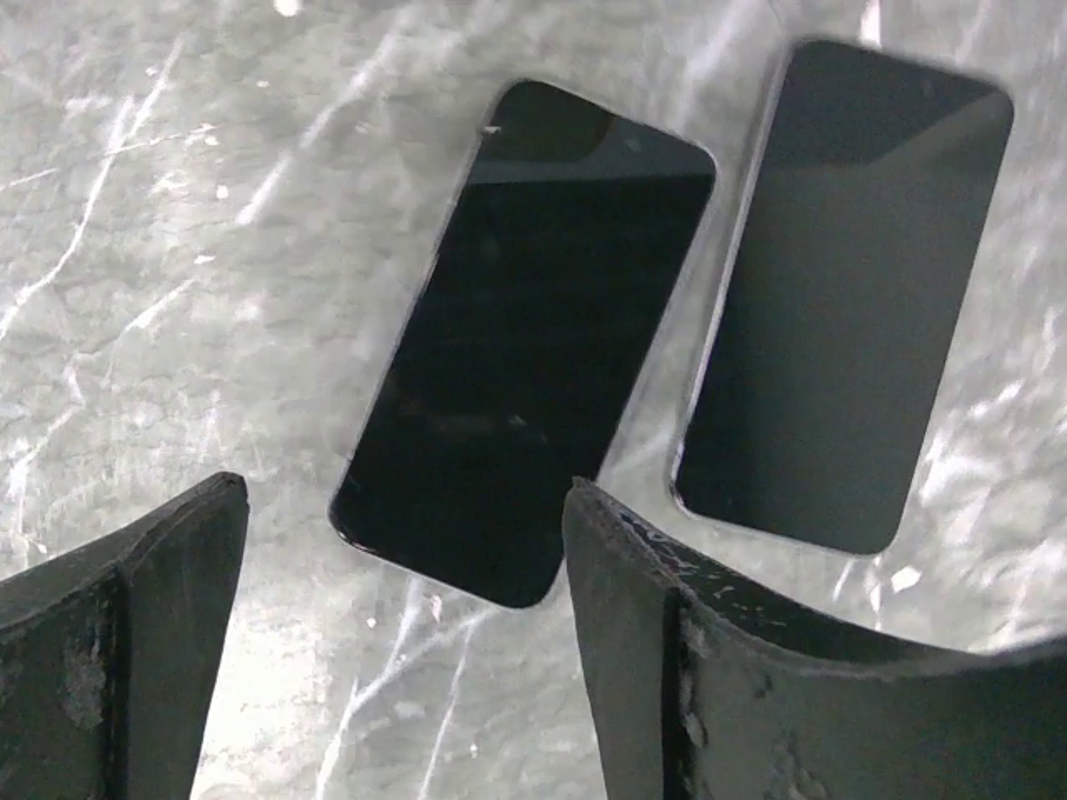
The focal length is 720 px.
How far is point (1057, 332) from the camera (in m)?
0.22
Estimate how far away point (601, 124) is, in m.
0.21
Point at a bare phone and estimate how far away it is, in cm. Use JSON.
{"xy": [584, 195], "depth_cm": 21.0}
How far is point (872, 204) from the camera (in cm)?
20.9
